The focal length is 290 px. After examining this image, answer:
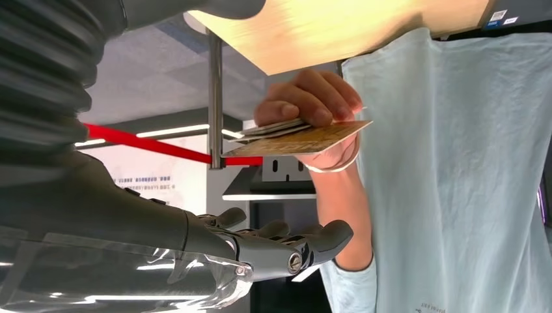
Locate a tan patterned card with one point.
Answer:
[305, 138]

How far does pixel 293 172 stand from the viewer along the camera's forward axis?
3.475ft
